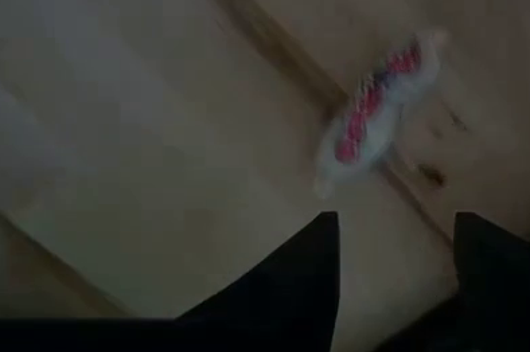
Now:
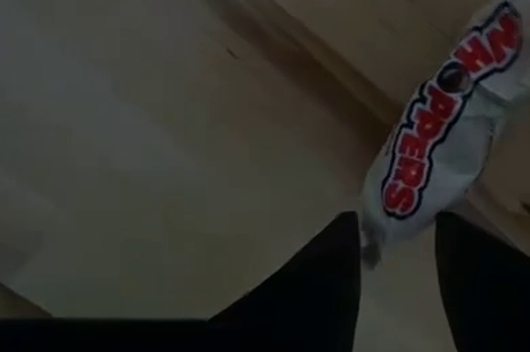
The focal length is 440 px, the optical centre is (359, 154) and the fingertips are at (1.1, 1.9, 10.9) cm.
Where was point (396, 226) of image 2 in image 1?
[343, 171]
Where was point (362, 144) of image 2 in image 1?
[311, 106]
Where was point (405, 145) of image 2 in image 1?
[353, 118]
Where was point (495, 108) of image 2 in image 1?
[404, 97]
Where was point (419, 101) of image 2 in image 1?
[362, 89]
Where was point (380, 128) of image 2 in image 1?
[322, 96]
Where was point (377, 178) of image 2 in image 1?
[332, 138]
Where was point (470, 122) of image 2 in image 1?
[390, 106]
